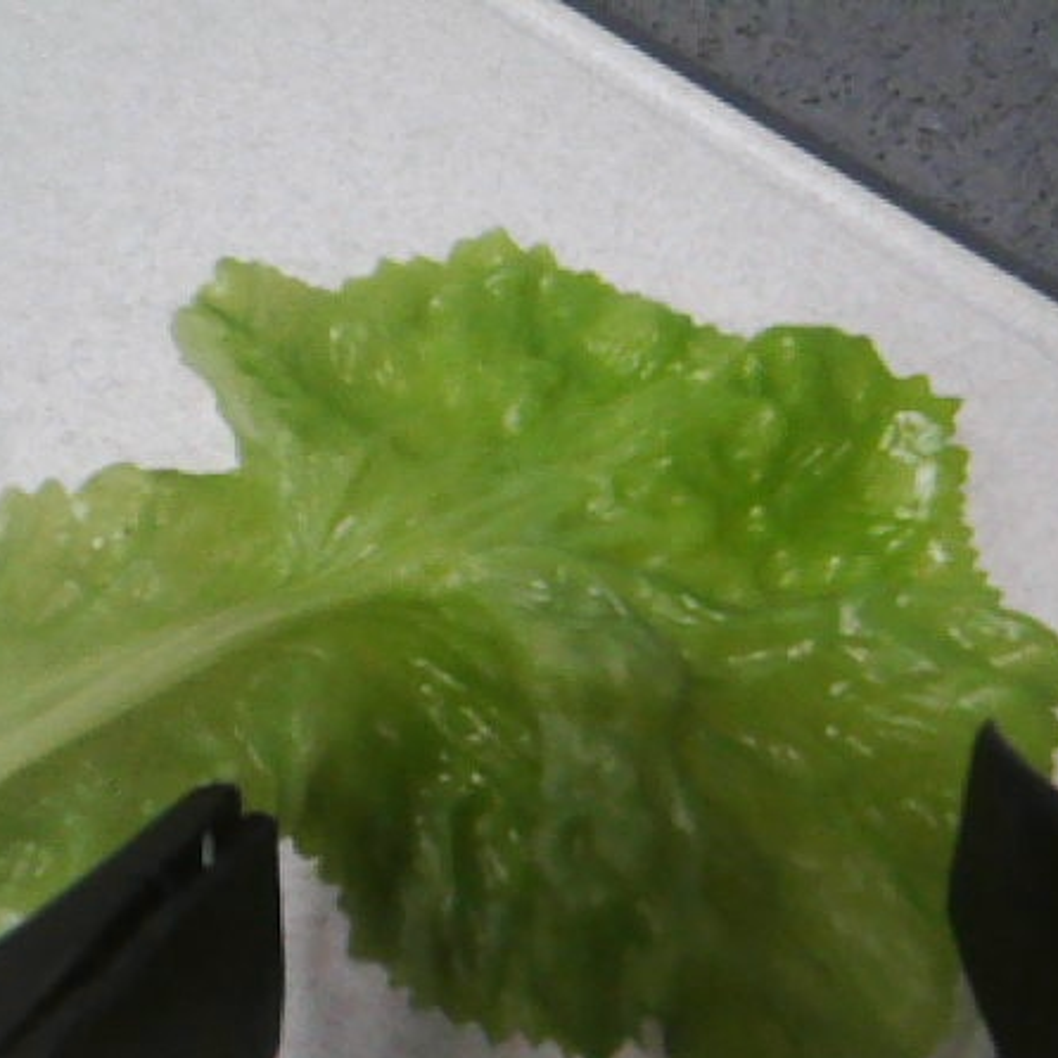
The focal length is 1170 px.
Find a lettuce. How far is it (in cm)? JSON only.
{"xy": [582, 610], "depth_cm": 13.9}
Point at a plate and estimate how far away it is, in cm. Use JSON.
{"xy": [55, 160], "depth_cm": 18.0}
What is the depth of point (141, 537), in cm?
14.1
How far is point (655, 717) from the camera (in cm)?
13.4
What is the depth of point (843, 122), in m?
0.217
